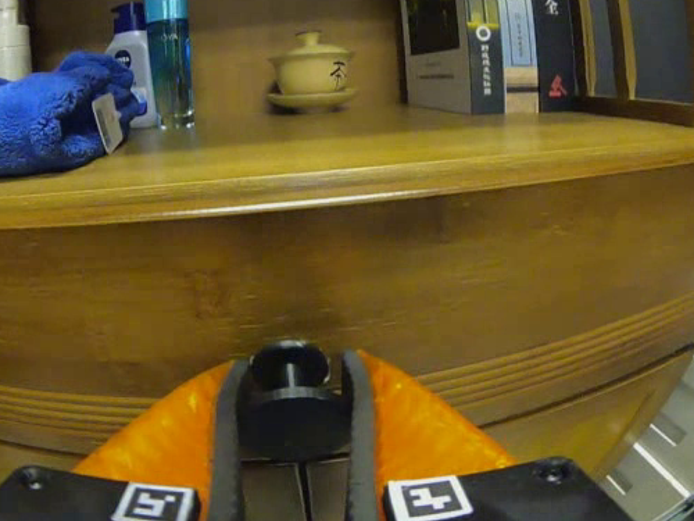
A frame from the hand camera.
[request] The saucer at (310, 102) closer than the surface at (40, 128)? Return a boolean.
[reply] false
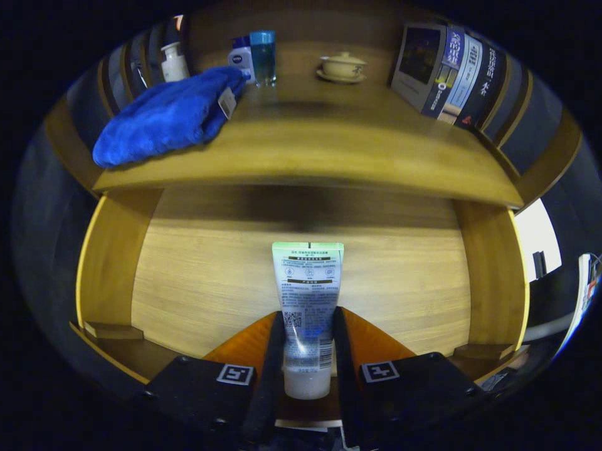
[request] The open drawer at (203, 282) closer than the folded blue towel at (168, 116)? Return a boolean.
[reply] false
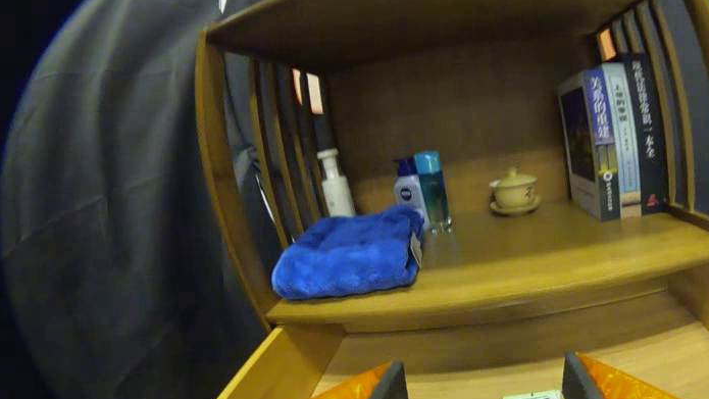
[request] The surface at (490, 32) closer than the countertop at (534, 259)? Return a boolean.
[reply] false
